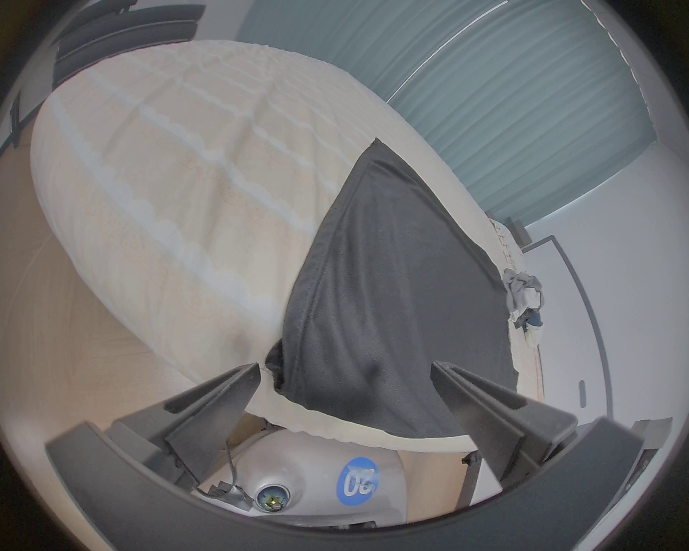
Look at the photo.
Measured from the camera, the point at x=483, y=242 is 61cm away.
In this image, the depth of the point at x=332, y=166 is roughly 21cm.
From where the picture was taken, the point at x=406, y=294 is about 20cm away.
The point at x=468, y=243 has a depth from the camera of 41cm.
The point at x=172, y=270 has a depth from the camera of 8cm.
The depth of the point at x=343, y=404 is 13cm.
